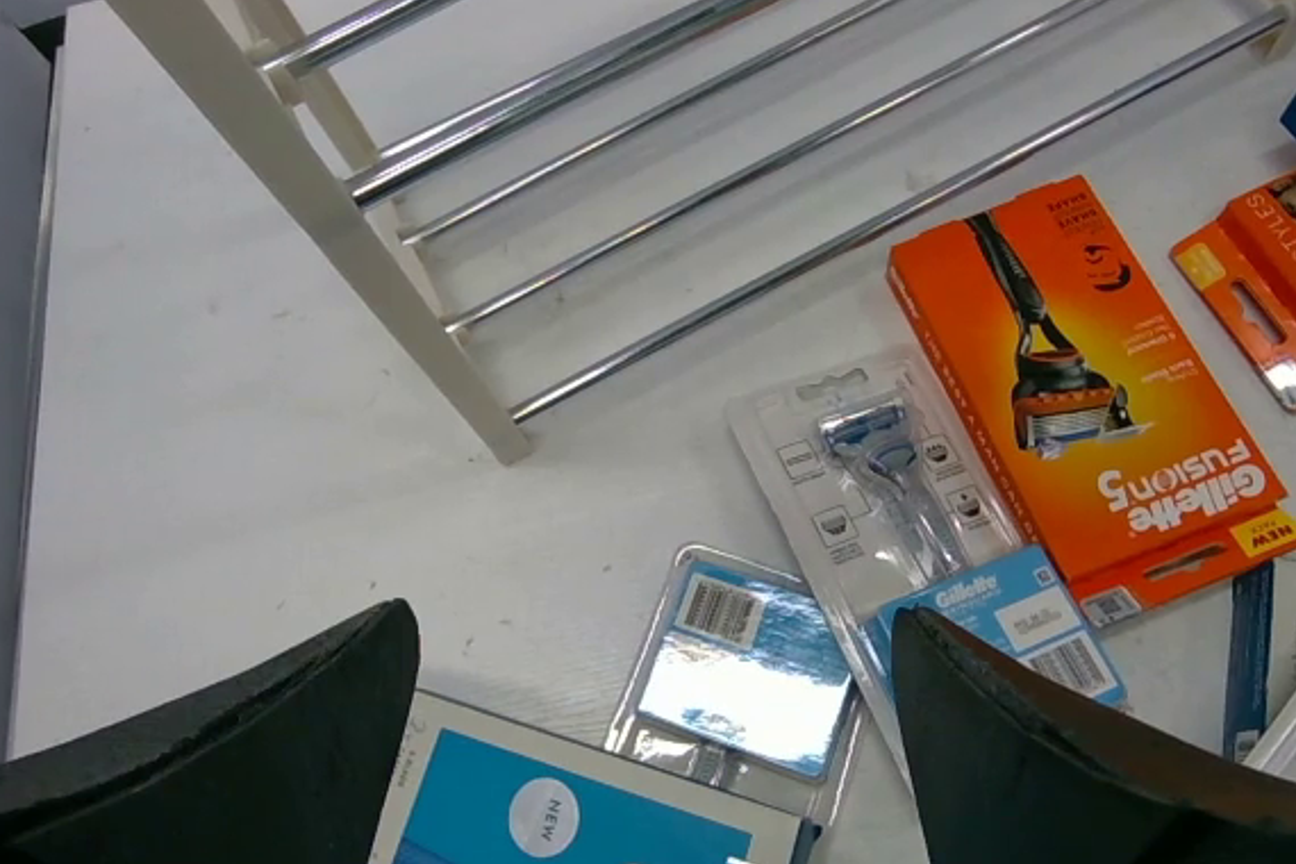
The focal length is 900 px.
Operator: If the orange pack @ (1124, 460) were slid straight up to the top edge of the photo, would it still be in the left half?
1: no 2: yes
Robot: 1: no
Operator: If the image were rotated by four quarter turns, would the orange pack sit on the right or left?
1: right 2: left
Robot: 1: right
